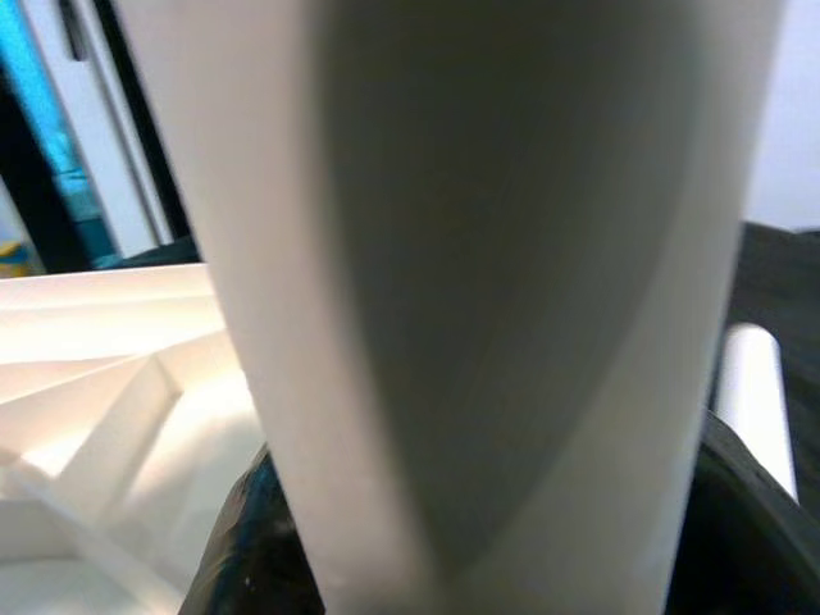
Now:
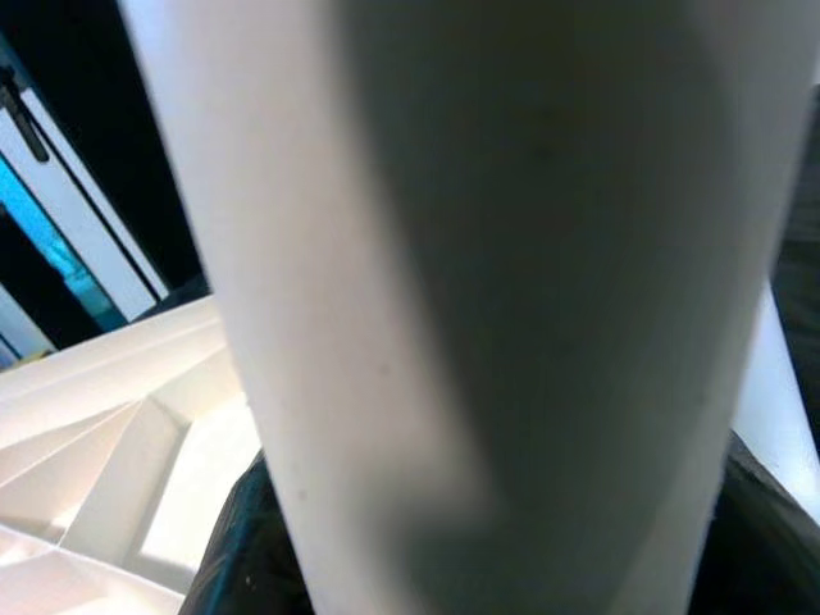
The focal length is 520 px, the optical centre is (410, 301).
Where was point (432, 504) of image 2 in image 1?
out of view
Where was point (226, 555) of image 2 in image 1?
on the gripper
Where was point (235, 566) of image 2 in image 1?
on the gripper
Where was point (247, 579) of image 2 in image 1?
on the gripper
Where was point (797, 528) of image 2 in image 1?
on the gripper
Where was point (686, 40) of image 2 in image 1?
out of view
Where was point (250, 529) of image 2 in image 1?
on the gripper
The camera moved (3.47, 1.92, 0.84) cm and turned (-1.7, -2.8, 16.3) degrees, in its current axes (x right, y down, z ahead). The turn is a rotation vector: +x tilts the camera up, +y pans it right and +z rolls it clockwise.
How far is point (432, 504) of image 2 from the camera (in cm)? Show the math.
Same point in image 1: out of view, so can't triangulate
Depth: about 5.5 cm
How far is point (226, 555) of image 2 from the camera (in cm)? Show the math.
Same point in image 1: it moves with the camera, so can't triangulate
Depth: about 6.0 cm
